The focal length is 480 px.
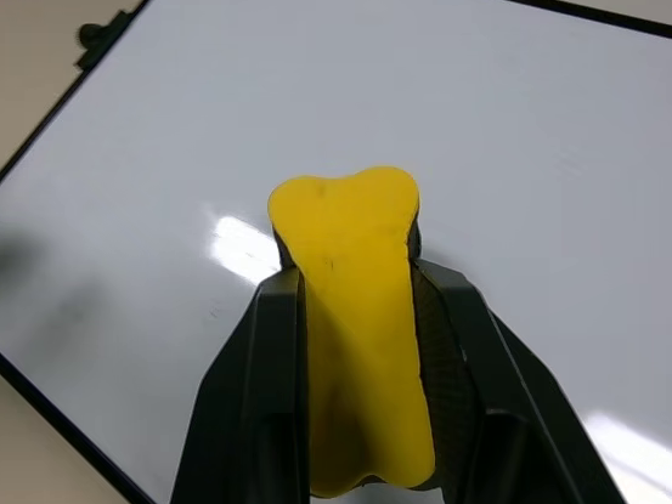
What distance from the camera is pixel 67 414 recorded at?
0.396 ft

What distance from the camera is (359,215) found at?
105mm

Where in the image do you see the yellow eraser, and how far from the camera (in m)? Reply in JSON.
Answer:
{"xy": [354, 311], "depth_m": 0.093}

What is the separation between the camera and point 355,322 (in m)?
0.09

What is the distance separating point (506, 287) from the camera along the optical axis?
4.84 inches

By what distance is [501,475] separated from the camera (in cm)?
6.6

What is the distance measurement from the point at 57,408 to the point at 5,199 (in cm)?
8.0

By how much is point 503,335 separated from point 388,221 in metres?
0.04

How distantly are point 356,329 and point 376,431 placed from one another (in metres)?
0.02

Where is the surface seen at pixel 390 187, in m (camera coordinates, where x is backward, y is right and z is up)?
(-0.110, 0.012, 0.015)

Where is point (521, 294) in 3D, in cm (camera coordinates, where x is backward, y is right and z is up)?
(-12.2, 4.6, -1.1)

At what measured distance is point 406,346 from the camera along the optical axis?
0.09 meters

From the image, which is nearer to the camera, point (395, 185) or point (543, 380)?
point (543, 380)

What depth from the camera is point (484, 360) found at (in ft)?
0.22

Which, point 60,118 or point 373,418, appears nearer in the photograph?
point 373,418

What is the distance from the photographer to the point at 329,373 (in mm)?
90

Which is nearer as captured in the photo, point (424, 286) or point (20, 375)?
point (424, 286)
